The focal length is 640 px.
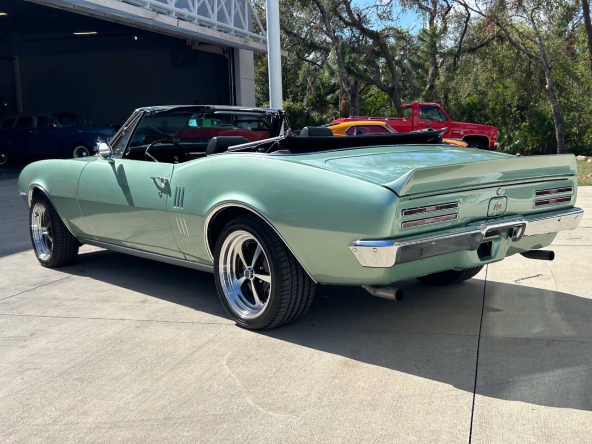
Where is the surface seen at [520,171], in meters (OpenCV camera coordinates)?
(1.30, -0.29, 3.70)

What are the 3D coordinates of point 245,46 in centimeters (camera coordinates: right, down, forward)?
(-145, -506, 1831)

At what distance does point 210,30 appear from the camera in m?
16.1

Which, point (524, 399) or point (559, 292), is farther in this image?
point (559, 292)

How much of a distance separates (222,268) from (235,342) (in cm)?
50

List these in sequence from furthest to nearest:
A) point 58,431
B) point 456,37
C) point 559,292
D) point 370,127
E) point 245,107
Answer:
point 456,37 > point 370,127 > point 245,107 > point 559,292 > point 58,431

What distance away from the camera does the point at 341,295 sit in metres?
4.60

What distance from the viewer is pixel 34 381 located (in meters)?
3.25

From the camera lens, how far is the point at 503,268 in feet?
17.4

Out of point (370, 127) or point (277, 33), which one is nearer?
point (277, 33)

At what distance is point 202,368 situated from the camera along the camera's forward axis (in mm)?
3328

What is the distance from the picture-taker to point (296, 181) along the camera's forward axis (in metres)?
3.44

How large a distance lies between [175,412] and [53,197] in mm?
3094

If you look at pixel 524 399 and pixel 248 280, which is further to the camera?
pixel 248 280

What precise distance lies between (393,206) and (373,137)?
139 cm

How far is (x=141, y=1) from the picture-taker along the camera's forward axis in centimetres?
1314

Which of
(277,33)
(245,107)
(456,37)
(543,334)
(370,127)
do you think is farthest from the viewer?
(456,37)

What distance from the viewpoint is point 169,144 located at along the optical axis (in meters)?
5.16

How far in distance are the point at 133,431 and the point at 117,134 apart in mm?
3071

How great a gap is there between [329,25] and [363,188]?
2142 cm

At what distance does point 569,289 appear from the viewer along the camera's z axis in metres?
4.58

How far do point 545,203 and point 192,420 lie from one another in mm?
2469

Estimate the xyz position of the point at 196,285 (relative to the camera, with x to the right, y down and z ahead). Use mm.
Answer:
(-780, 500, 5000)
